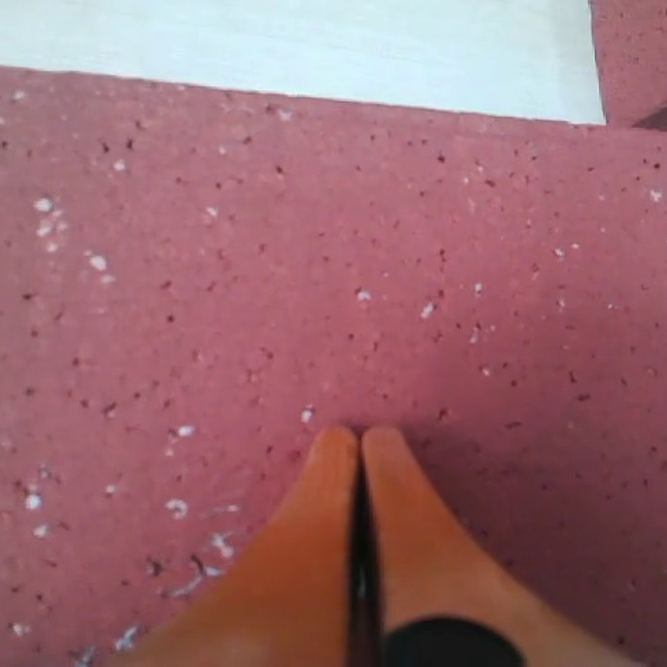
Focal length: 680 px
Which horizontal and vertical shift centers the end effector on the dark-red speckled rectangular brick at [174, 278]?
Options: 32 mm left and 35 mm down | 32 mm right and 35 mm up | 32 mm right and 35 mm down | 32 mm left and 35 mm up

32 mm left and 35 mm up

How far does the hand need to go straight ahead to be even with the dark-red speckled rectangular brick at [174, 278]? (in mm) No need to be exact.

9 mm

